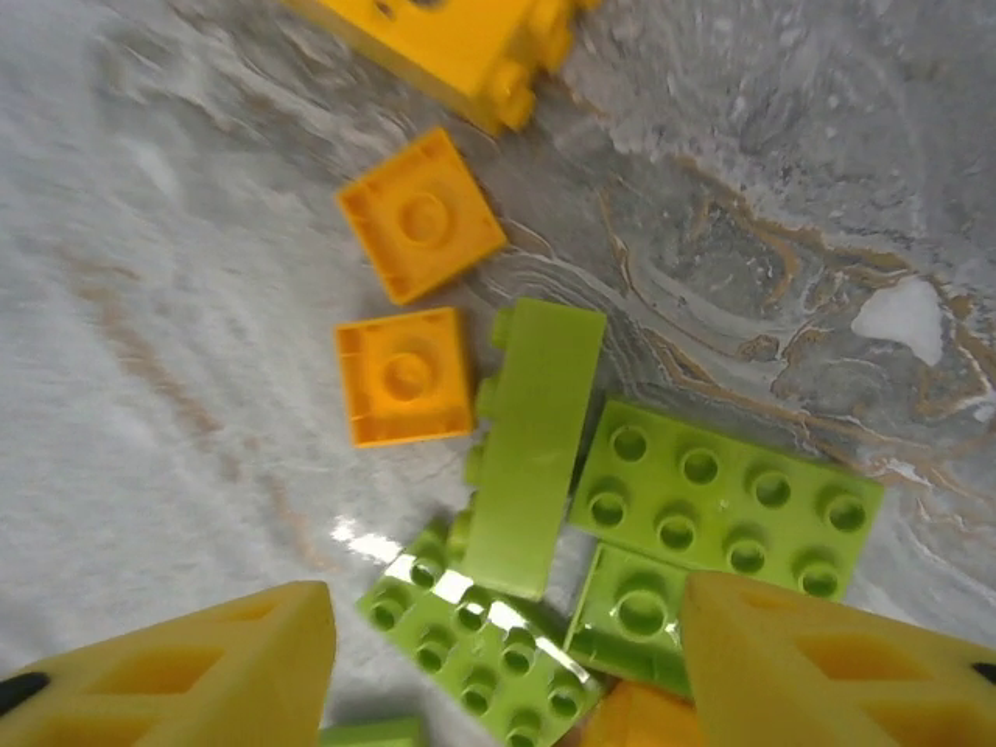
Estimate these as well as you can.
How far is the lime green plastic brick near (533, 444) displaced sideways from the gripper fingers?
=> 0.6 cm right
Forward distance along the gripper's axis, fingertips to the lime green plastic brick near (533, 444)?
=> 4.2 cm
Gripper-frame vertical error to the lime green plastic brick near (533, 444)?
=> 0.3 cm up
